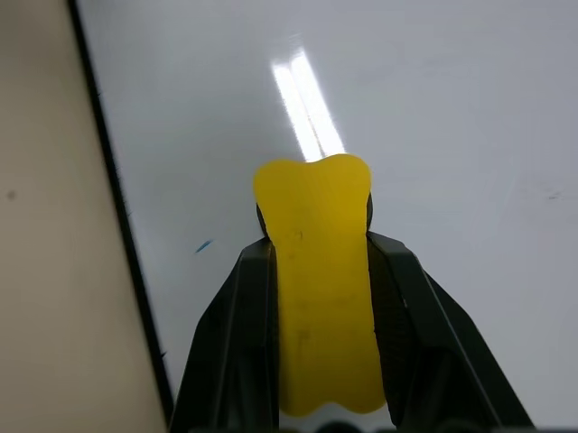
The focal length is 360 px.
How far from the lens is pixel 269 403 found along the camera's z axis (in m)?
0.065

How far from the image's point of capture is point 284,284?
0.086 m

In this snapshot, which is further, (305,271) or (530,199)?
(530,199)

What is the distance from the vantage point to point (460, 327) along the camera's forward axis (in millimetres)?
64

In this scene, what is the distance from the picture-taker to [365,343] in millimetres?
81

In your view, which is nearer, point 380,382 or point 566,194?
point 380,382

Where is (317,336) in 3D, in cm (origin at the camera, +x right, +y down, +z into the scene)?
(0.8, 2.8, 8.1)

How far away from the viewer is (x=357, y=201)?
0.316 feet

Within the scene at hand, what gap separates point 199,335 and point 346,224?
4.7 cm

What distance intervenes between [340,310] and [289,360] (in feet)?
0.054

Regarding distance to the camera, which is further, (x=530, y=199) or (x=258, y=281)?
(x=530, y=199)

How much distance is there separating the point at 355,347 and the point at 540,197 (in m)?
0.095

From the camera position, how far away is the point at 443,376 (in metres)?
0.062

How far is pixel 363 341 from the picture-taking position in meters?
0.081

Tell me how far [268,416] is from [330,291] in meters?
0.031

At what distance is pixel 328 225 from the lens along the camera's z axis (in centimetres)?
9.4

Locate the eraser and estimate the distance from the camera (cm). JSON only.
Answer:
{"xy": [319, 270], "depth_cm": 8.9}

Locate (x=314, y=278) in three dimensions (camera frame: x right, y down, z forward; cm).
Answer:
(0.7, 1.5, 8.7)
